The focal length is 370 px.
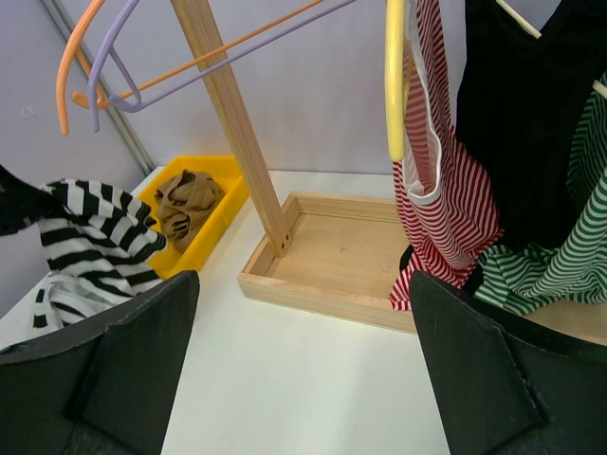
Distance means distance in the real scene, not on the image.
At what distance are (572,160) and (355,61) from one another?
17.57 inches

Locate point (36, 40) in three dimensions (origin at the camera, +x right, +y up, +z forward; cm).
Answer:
(-57.7, 40.8, 78.3)

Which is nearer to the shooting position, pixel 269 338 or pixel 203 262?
pixel 269 338

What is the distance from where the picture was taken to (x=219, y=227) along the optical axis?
76.2 cm

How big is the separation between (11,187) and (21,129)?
1.477 feet

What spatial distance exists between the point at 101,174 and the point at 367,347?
2.676 feet

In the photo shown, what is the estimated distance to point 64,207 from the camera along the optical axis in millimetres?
511

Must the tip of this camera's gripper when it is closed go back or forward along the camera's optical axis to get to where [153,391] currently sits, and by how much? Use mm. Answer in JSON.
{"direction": "back", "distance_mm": 43}

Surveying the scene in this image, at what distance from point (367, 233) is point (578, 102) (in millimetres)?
452

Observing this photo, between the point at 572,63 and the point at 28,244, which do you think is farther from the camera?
the point at 28,244

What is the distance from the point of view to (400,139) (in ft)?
0.746

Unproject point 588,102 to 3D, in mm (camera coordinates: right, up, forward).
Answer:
(211, 97, 276)

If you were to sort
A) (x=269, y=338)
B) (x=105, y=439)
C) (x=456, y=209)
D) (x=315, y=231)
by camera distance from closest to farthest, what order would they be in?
(x=105, y=439) < (x=456, y=209) < (x=269, y=338) < (x=315, y=231)

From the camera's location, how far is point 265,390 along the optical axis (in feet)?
1.704

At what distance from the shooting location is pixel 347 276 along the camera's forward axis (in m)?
0.630

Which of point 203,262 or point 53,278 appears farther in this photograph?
point 203,262

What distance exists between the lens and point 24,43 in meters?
0.764

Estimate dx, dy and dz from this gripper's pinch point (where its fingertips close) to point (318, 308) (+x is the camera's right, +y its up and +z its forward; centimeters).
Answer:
(1.9, -10.1, 43.4)

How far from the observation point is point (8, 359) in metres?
0.065

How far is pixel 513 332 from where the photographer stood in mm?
83

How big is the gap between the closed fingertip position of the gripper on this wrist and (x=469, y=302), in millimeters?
65

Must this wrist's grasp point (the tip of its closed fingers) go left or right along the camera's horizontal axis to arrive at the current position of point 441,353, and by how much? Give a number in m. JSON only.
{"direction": "right", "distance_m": 0.044}

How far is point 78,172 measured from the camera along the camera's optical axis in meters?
0.900

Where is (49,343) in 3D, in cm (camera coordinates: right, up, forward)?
(-5.5, -2.4, 7.8)

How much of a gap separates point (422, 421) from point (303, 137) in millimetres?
600

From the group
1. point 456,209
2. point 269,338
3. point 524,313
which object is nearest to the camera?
point 456,209

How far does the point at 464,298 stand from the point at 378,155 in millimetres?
718
